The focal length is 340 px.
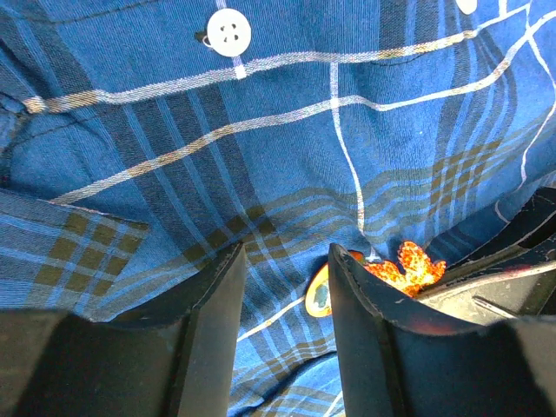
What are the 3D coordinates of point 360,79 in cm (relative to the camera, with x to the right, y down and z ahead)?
(2.8, -4.7, 12.2)

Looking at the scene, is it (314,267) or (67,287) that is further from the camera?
(314,267)

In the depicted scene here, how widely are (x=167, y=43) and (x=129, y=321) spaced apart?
0.07 metres

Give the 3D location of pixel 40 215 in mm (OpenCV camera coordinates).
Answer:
(-70, 2, 97)

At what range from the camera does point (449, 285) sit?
171 mm

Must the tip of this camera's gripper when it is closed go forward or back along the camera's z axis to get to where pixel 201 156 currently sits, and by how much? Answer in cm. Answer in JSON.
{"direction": "back", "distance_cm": 3.1}

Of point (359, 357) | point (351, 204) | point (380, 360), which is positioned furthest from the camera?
point (351, 204)

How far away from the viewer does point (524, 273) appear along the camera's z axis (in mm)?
168

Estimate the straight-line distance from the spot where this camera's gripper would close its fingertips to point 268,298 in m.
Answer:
0.03

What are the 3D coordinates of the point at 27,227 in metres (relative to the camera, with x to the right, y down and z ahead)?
(-0.073, 0.005, 0.096)

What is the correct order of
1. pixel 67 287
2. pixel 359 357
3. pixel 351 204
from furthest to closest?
pixel 351 204
pixel 67 287
pixel 359 357

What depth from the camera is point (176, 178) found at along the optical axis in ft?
0.39

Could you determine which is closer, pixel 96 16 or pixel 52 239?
pixel 96 16

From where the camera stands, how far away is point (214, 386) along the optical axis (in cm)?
9.5

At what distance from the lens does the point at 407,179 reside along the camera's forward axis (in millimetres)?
158

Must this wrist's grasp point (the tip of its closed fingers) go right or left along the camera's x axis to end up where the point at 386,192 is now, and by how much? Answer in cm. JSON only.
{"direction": "right", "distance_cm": 4.9}

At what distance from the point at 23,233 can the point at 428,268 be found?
0.17 metres

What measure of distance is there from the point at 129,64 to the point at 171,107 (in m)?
0.02

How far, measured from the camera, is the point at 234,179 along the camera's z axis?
12.9cm

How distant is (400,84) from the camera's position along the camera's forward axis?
121 mm

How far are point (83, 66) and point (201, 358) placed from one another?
0.08 m

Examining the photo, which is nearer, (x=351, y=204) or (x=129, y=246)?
(x=129, y=246)

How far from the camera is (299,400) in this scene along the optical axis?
0.732 feet

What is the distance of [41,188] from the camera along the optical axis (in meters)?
0.10

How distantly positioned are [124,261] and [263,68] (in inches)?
3.13

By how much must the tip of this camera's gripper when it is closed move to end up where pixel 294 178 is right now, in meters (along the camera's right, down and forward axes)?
(0.004, -0.032, -0.008)

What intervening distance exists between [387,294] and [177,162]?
0.257 ft
